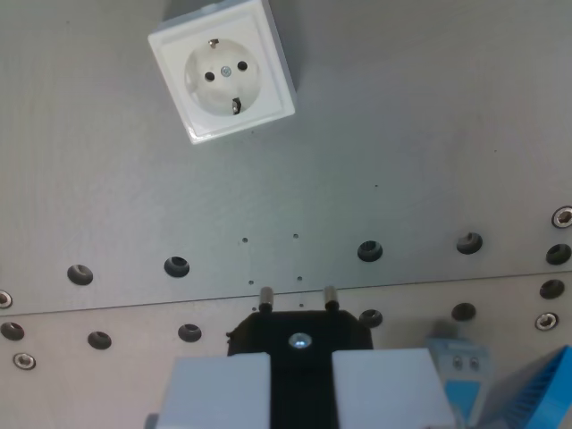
(1) Distance from camera: which is greater, the surface at (348, 274) or the surface at (500, 91)?
Solution: The surface at (348, 274)
(2) The surface at (96, 400) is how far from the grey metal plate @ (402, 134)? Report lengths in inches.
Solution: 12.8 inches
(3) How far is the surface at (315, 289) from where the picture was taken? Report lengths in inches.
Solution: 15.9 inches
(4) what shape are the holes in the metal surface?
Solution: the holes are round.
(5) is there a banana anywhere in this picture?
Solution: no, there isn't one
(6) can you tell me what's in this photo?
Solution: a white power socket sits on a grey metal surface with holes and screws in it, with a gripper at the bottom edge and some blue objects at the lower right.
